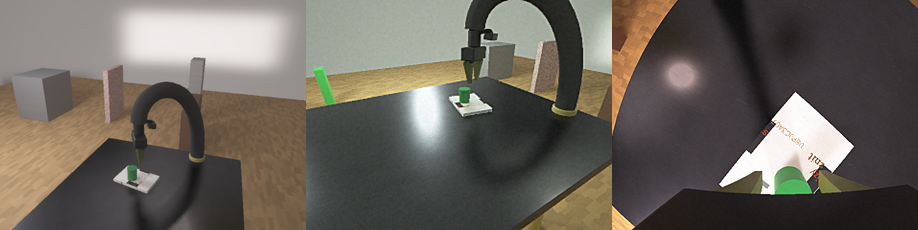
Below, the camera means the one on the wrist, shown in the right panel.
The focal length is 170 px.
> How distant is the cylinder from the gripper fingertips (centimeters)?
3.7 cm
